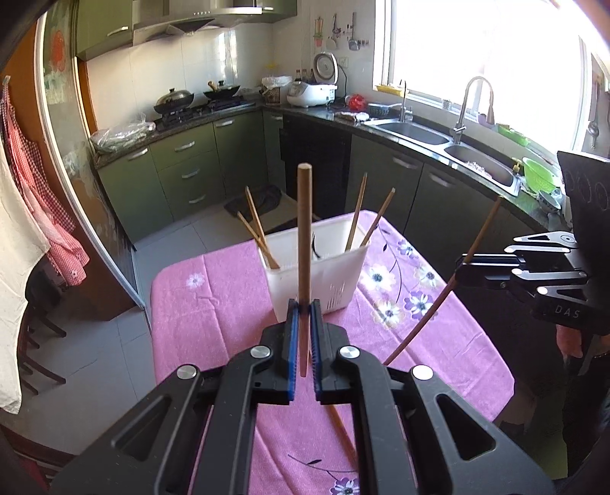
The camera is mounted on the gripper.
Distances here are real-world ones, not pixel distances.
How far does pixel 460,232 sit from pixel 405,101? Reply in plain English.
Around 861 millimeters, point to point.

What is the Euclidean distance between pixel 472,361 and pixel 272,53? Reply in plain English.
Best guess: 2584 millimeters.

How far is pixel 105,195 located from pixel 345,75? Reply in plain English.
Just about 1921 millimeters.

depth from camera for pixel 405,101
Reply in plain English.
Depth: 1090 millimeters.

Tell me the distance between the camera and pixel 472,361. Reply in plain English.
The depth is 309 millimeters.

please estimate depth for pixel 345,75
Reply in plain English.
That's 1381 millimeters.

Need to know the nearer one: pixel 460,232 or pixel 120,206. Reply in plain English.
Pixel 460,232, it seems.

Camera distance of pixel 272,53? Reply in plain English.
Somewhere near 1669 millimeters.

